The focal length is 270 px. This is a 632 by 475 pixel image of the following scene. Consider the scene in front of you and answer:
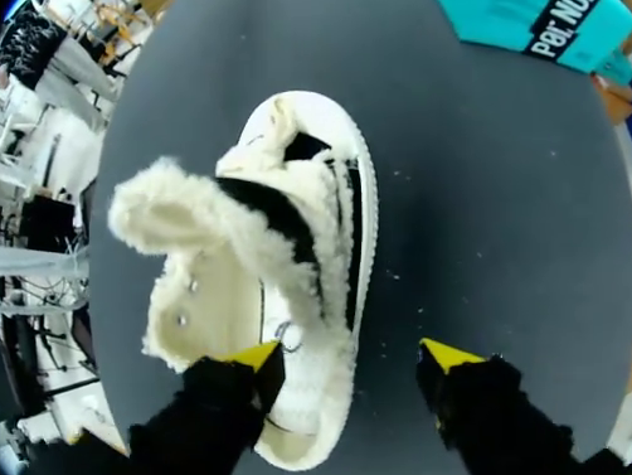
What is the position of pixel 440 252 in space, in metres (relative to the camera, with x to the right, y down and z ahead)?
(0.089, 0.011, 0.175)

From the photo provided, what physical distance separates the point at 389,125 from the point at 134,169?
0.27 m

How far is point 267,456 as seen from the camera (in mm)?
131

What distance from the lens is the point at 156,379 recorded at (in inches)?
8.17

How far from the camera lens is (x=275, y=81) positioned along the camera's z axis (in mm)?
221

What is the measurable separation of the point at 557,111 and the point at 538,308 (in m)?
0.21

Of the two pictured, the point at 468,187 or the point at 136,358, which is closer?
the point at 468,187

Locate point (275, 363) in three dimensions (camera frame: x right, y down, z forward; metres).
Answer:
(-0.016, 0.047, 0.091)

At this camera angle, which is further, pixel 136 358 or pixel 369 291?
pixel 136 358

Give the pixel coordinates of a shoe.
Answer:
[270,261]

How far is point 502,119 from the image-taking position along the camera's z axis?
177 millimetres

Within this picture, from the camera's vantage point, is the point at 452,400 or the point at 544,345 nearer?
the point at 452,400

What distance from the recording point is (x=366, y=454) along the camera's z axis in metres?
0.16

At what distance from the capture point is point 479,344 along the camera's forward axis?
160 mm

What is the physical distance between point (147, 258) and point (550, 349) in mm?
383

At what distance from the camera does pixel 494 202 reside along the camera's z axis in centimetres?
17.1

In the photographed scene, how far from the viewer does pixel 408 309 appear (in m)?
0.17

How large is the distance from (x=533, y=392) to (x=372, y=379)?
153mm
